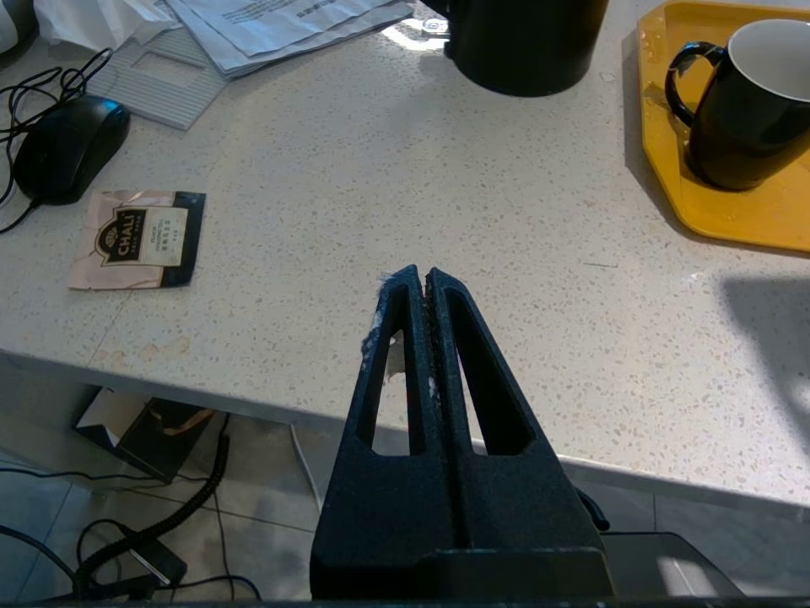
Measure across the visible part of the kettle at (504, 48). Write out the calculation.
True span ≈ 13.8 cm
Edges: (444, 48), (593, 48)
Span in pixels = 593 - 444 = 149 px
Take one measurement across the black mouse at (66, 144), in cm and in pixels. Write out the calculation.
True span ≈ 6.7 cm
Edges: (37, 122), (99, 170)
Span in pixels = √((99 - 37)² + (170 - 122)²) = 78 px
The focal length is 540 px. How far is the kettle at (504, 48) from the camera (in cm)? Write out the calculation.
Distance = focal length · true span / span in pixels = 540 · 13.8 / 149 = 50.0 cm
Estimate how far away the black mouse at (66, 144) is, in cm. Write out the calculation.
Distance = focal length · true span / span in pixels = 540 · 6.7 / 78 = 46.4 cm
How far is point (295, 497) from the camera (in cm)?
121.1
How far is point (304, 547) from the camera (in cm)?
115.2
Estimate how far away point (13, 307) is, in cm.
40.9
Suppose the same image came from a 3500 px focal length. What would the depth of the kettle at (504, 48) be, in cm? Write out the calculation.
Distance = focal length · true span / span in pixels = 3500 · 13.8 / 149 = 324.2 cm
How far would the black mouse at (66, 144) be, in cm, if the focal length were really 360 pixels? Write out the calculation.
Distance = focal length · true span / span in pixels = 360 · 6.7 / 78 = 30.9 cm
